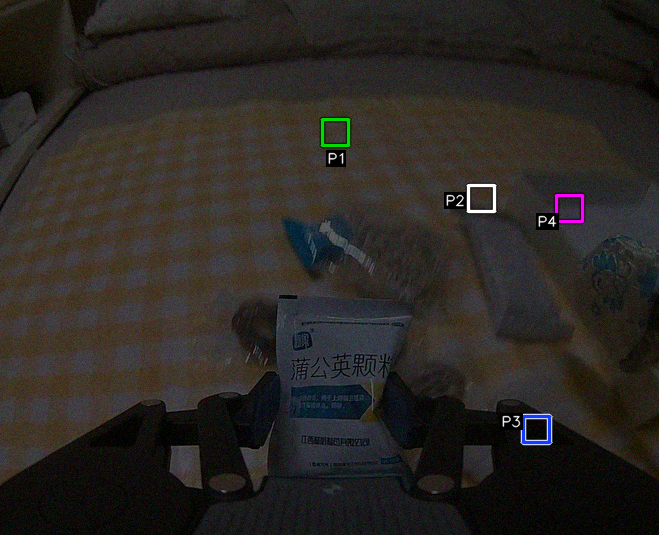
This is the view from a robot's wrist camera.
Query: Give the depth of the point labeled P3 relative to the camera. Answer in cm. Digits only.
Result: 7.9
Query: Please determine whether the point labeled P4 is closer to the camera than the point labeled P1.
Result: Yep
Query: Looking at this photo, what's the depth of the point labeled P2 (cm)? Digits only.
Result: 36.9
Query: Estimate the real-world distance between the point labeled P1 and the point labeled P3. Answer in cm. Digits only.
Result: 44.1
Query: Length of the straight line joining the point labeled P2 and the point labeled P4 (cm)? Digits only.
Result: 12.6
